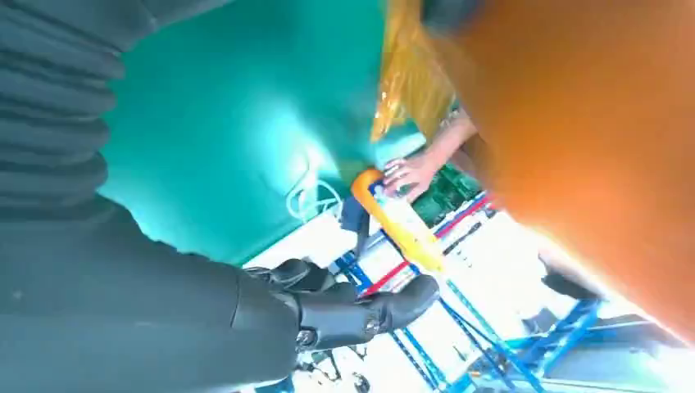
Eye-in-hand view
true distance the surface at <424, 246> to the surface at <187, 247>: 455 mm
true distance the surface at <403, 225> to the surface at <394, 207>: 46 mm
relative depth the surface at <403, 225> wrt the surface at <187, 247>: 150 mm
